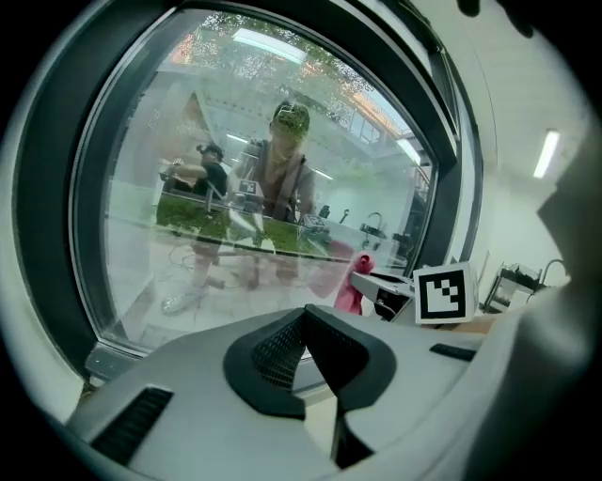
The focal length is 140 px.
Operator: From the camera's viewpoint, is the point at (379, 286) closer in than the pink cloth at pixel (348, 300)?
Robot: yes
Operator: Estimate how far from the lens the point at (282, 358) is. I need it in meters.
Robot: Maybe 0.072m.
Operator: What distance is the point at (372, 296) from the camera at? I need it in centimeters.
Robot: Somewhere near 19.5cm.
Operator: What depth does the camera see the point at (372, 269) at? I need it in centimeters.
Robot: The camera is 24.5cm from the point at (372, 269).
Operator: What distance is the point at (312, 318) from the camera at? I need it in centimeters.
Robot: Its depth is about 8.8cm.
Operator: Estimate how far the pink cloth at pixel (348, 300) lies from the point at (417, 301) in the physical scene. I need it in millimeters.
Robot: Close to 126mm.
